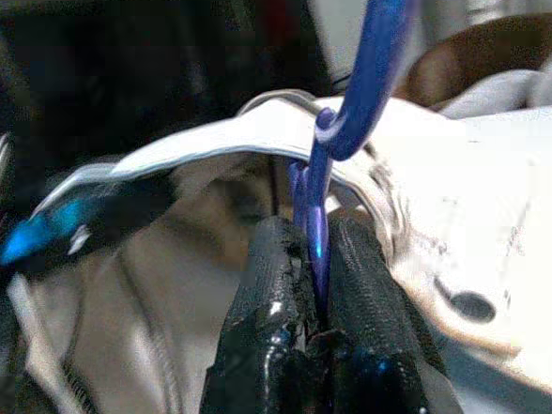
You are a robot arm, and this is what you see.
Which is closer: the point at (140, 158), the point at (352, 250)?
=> The point at (352, 250).
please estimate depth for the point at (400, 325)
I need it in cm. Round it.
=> ~6 centimeters.
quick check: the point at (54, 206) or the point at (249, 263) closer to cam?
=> The point at (249, 263).
